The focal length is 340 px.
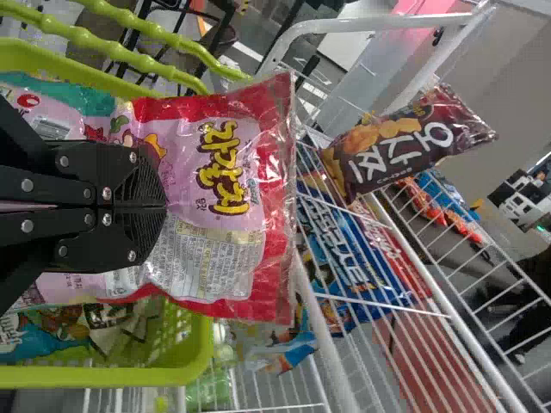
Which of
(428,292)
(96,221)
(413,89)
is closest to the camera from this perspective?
(96,221)

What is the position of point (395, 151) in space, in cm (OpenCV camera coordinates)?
(17.1, -7.8, 49.9)

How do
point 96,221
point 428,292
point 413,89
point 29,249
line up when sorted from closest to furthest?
point 29,249
point 96,221
point 428,292
point 413,89

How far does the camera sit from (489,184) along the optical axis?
2.18 m

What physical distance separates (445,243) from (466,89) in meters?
0.95

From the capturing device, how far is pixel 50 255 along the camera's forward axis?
10.8cm

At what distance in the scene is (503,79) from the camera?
1.70 metres

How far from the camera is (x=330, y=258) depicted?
495 mm

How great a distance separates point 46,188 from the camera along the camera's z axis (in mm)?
99

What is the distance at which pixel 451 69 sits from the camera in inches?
69.04

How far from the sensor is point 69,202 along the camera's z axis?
0.359ft

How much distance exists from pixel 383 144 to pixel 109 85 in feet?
1.23

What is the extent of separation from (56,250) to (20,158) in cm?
3.0

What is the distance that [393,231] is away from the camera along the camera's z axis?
54.1 centimetres

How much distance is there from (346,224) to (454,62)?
5.170 feet

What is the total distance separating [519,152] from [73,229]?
8.048 feet

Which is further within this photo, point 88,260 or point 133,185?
point 133,185

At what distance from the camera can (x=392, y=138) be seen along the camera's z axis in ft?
1.68

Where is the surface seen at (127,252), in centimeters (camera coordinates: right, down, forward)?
(-6.4, 2.0, 14.2)

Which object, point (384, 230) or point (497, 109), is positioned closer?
point (384, 230)

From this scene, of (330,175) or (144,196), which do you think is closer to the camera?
(144,196)

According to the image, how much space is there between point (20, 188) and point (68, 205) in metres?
0.02

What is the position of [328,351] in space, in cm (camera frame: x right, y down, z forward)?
(3.8, 11.3, 25.9)
